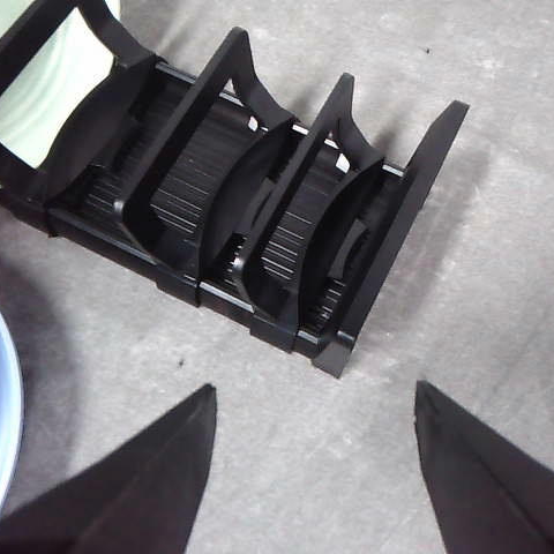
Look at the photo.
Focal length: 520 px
required lateral move for the black rack @ (225, 195): left
fingers to the black rack @ (225, 195) forward along the gripper's axis: 149 millimetres
the black rack @ (225, 195) vertical offset from gripper line, gripper frame: 16 millimetres up
